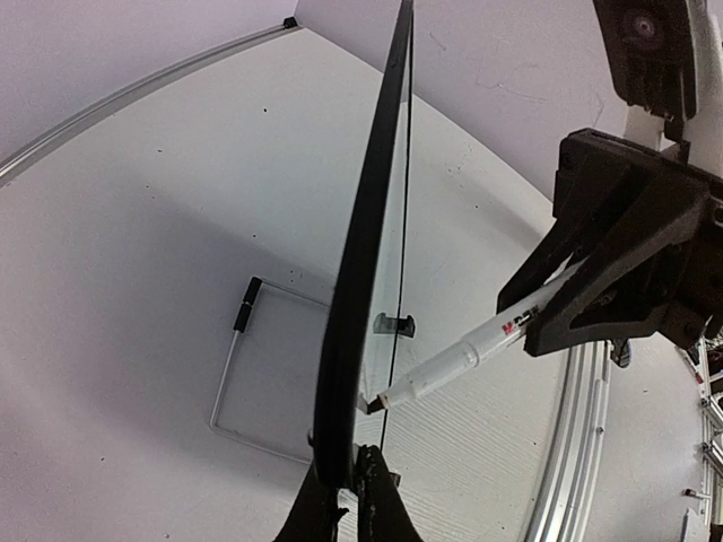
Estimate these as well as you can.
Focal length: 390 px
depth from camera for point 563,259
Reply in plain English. The depth of point 563,259 is 0.117 metres.
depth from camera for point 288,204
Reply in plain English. The depth of point 288,204 is 0.437 metres.
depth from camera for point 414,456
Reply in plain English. The depth of point 414,456 is 0.339 metres.
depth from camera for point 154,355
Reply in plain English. The depth of point 154,355 is 0.298 metres.
